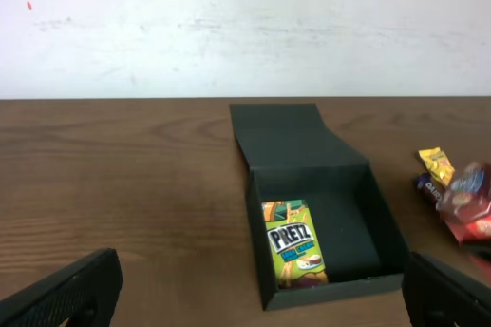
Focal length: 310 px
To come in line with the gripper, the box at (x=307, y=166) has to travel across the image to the left.
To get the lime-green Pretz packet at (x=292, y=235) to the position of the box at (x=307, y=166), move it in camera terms 2.7cm right, 10.0cm up and 3.0cm forward.
